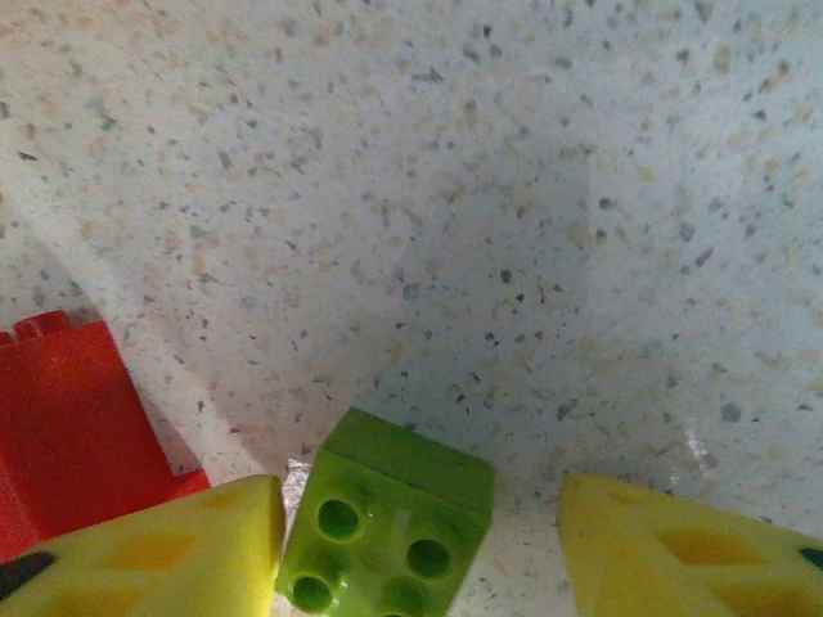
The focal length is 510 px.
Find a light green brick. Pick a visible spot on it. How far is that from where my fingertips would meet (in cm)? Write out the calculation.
Where the fingertips would meet: pixel (420, 500), depth: about 9.3 cm
Light green brick: pixel (387, 519), depth: about 8.5 cm
Forward = object depth - fingertip depth = 8.5 - 9.3 = -0.8 cm
Right of the fingertips: about -0.6 cm
Down from the fingertips: about 0.0 cm
Total distance = sqrt(forward^2 + right^2 + down^2) = sqrt((-0.8)^2 + (-0.6)^2 + 0.0^2) = 1.0 cm
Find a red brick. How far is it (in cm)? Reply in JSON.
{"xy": [64, 424], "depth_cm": 9.3}
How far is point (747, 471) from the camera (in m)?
0.09
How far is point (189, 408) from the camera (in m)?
0.11
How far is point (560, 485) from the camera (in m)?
0.10
